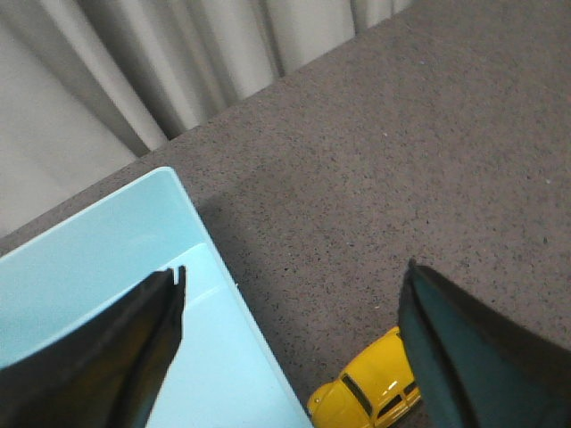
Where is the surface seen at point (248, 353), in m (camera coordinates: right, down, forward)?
(-0.030, 0.128, 0.351)

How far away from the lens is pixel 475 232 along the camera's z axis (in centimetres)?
37.2

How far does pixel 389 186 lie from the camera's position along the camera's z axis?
429 mm

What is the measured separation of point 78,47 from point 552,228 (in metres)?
0.481

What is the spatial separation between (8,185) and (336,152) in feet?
1.232

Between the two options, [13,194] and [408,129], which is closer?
[408,129]

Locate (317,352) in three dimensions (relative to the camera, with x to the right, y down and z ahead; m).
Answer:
(0.024, 0.123, 0.341)

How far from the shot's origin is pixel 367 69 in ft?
1.843

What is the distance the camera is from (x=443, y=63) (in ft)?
1.733

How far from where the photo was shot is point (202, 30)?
1.803ft

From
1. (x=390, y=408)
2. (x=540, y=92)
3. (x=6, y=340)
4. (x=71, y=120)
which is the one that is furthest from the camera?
(x=71, y=120)

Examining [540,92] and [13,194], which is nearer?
[540,92]

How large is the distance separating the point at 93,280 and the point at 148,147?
0.217 meters

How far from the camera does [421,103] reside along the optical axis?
0.492m

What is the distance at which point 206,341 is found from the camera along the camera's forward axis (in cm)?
36.7

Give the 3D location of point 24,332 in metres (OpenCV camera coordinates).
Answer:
(-0.238, 0.125, 0.400)

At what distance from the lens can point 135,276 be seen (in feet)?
1.393

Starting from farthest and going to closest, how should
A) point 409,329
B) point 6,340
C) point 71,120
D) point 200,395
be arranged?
point 71,120, point 6,340, point 200,395, point 409,329

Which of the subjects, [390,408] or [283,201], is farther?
[283,201]

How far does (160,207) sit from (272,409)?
19.2 cm

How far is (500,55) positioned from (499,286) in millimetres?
300

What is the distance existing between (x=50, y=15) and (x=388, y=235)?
1.283 ft

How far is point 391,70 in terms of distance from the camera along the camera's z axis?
546 millimetres
